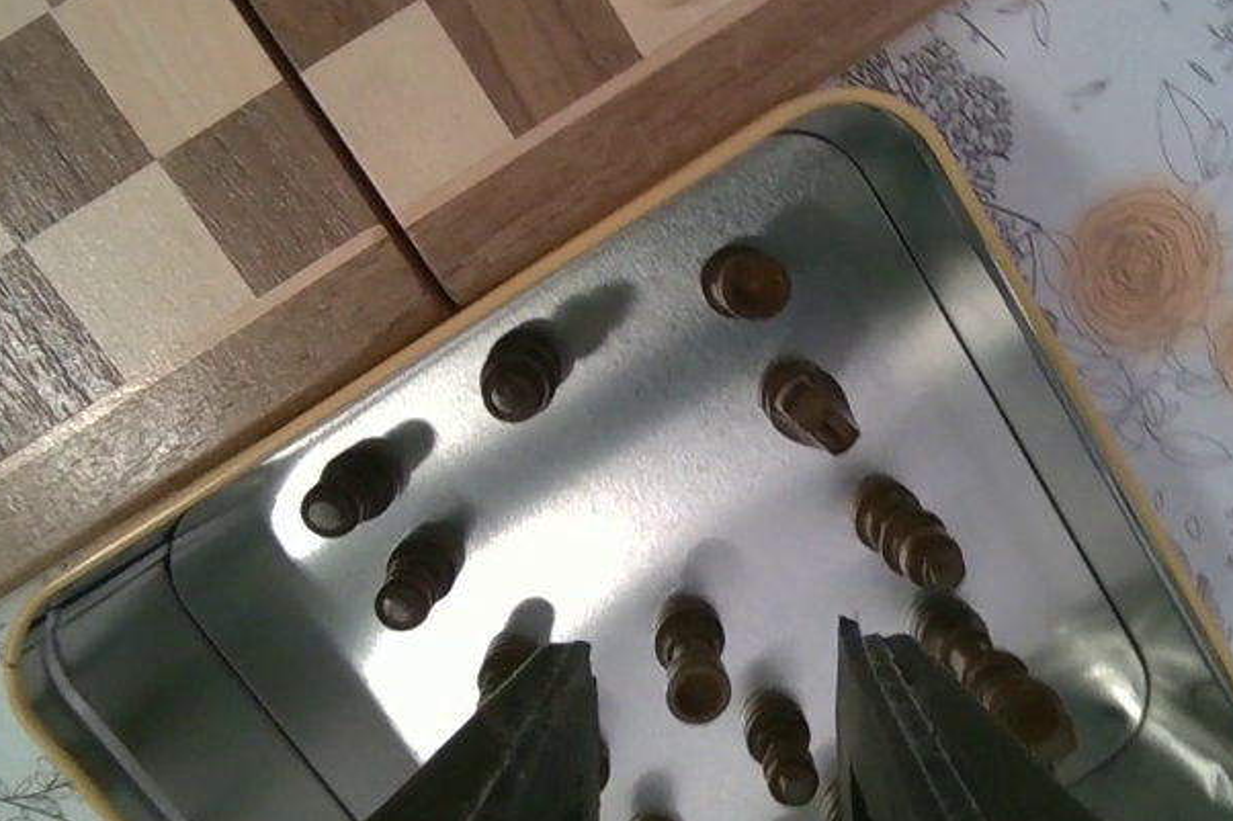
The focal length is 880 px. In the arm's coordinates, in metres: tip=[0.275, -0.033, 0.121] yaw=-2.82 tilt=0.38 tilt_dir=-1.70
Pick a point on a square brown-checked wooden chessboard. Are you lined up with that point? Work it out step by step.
Square brown-checked wooden chessboard: at (93, 185)
Going straight down, the gripper lands at: (662, 474)
Error right in the image ≈ -0.106 m
Error up in the image ≈ 0.064 m
Image right, in the arm's axes = (cos(yaw), sin(yaw)) = (cos(-2.82), sin(-2.82)) = (-0.949, -0.316)
Image up, in the arm's axes = (-sin(yaw), cos(yaw)) = (0.316, -0.949)
Move = error right × image right + error up × image up = -0.106 × (-0.949, -0.316) + 0.064 × (0.316, -0.949) = (0.121, -0.027) m
New position = tip + move = (0.275, -0.033) + (0.121, -0.027) = (0.396, -0.060) m
Length of the move = √(0.121² + (-0.027)²) = 0.124 m
Lined up (within 0.02 m)? 0.124 ≥ 0.02, so no
